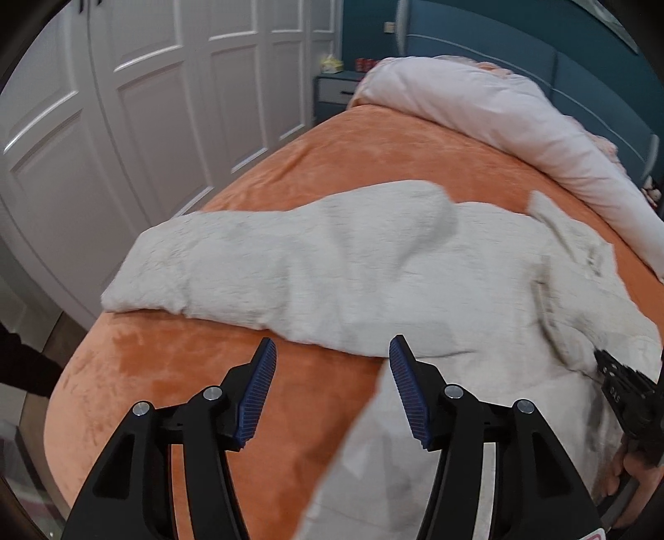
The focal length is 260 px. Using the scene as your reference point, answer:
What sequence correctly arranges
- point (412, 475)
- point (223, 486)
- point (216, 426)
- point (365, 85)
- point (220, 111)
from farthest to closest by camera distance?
point (220, 111), point (365, 85), point (412, 475), point (216, 426), point (223, 486)

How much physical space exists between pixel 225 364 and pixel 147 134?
33.59 inches

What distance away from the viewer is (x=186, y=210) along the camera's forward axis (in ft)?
2.96

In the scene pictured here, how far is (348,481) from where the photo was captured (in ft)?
0.43

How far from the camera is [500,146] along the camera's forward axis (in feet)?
1.83

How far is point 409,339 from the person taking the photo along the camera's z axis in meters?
0.21

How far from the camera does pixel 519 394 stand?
0.17 metres

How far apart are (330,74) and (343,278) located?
1618mm

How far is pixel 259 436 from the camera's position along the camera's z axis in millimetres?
166

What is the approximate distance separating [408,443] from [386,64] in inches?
36.88

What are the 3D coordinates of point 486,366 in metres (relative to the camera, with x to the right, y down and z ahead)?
(0.135, 0.076, 0.189)

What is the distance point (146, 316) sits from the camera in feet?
0.71

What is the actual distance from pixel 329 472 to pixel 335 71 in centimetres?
184.5

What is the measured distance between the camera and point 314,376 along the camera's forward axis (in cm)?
20.1

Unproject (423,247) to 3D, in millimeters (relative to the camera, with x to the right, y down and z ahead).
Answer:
(91, -32, 249)

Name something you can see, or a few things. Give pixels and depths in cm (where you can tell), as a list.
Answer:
- quilt (498, 121): 50.3 cm
- orange bed (373, 153): 44.6 cm
- doors (124, 104)

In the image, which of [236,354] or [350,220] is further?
[350,220]

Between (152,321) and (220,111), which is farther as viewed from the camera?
(220,111)
